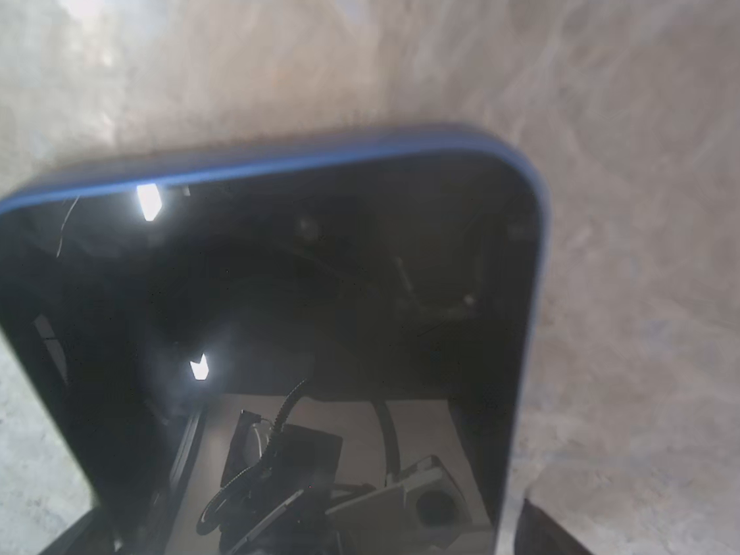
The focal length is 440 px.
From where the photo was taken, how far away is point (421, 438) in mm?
82

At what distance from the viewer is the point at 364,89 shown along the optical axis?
54 millimetres

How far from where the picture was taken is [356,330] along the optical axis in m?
0.070

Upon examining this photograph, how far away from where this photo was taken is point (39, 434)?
0.247 feet

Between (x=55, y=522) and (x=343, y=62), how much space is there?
102 millimetres

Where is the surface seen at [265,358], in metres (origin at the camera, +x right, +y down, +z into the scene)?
(-0.017, 0.012, 0.071)

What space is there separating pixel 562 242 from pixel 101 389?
2.99 inches

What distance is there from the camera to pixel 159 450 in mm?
78

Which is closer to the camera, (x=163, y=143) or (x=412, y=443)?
(x=163, y=143)

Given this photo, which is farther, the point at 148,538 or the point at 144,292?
the point at 148,538

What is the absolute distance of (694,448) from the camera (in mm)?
91

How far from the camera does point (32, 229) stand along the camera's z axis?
55mm

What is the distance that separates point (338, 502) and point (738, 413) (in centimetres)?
7.4

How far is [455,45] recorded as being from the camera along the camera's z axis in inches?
2.07

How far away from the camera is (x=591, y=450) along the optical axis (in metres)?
0.090

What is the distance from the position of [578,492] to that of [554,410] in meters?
0.024

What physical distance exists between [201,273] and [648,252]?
6.5 cm

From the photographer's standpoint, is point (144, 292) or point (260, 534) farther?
point (260, 534)

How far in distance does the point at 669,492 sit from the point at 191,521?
0.319 feet

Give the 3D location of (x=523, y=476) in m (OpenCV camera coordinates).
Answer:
(0.030, 0.037, 0.092)

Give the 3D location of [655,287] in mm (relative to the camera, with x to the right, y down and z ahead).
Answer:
(43, 1, 72)
